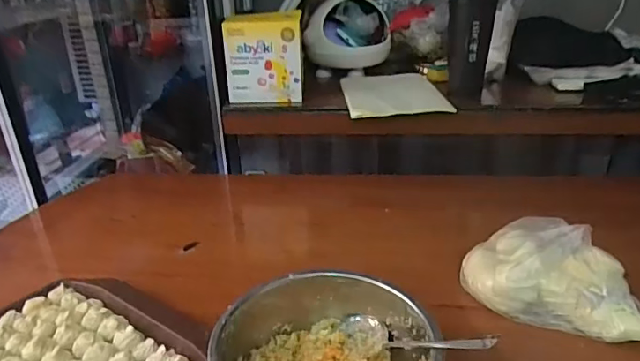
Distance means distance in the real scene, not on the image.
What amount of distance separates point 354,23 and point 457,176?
405 millimetres

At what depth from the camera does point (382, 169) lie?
0.976 metres

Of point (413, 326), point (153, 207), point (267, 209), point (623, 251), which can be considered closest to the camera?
point (413, 326)

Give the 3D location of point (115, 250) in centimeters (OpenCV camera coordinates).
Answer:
(-34.2, 11.6, 81.4)

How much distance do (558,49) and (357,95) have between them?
0.453 m

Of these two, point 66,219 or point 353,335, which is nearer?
point 353,335

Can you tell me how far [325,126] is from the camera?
3.284 ft

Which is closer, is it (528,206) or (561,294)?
(561,294)

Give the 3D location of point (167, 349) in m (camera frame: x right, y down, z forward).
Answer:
(-0.152, 0.169, 0.487)

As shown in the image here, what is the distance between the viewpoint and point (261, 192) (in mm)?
1031

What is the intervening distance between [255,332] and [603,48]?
3.129 feet

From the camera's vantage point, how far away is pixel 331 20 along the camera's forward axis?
42.47 inches

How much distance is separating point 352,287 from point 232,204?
58.6cm

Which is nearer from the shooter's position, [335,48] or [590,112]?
[590,112]

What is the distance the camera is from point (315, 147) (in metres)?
1.016

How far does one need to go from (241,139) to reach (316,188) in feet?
0.615

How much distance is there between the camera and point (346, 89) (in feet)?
3.400

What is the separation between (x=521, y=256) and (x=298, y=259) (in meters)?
0.625

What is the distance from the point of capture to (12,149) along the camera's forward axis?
102.2 cm

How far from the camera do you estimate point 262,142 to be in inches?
39.91

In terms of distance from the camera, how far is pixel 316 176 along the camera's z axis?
1032 millimetres

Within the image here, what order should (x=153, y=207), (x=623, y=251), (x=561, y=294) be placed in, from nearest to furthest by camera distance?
(x=561, y=294) → (x=623, y=251) → (x=153, y=207)

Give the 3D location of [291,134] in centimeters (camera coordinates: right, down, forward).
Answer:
(-5.9, -9.4, 101.3)
